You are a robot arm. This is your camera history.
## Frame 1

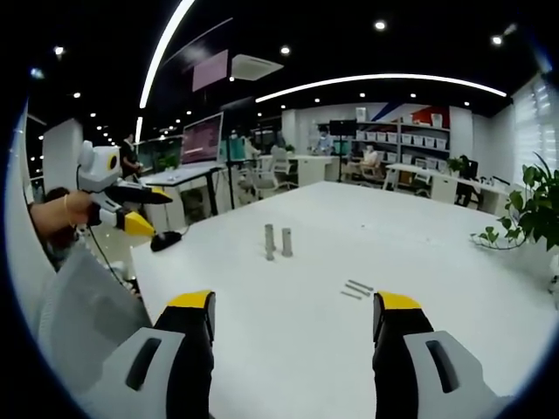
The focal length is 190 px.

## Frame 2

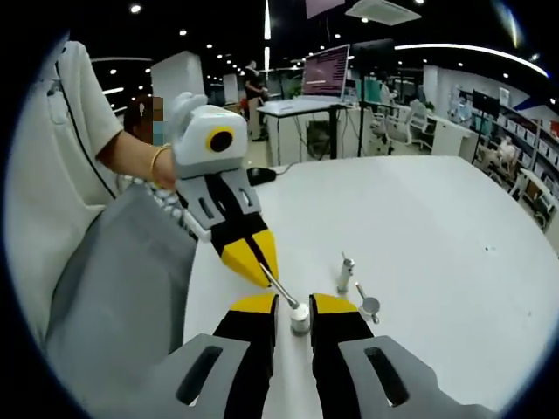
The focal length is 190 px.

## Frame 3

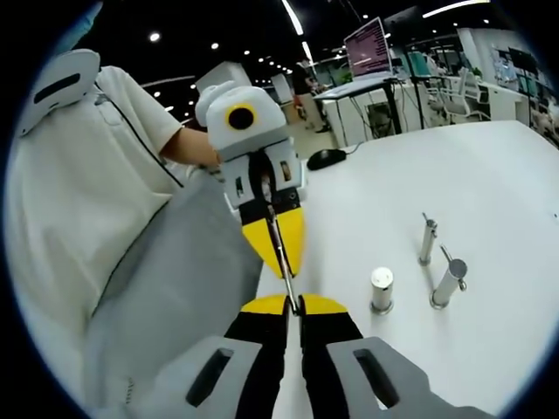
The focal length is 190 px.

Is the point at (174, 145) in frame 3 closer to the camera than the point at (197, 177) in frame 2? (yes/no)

No

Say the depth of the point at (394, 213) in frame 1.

Approx. 65.1cm

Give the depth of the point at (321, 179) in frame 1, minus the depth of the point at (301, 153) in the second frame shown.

180.5cm

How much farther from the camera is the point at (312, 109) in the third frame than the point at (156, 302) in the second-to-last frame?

299.0cm

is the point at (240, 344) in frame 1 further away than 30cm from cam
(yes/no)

No

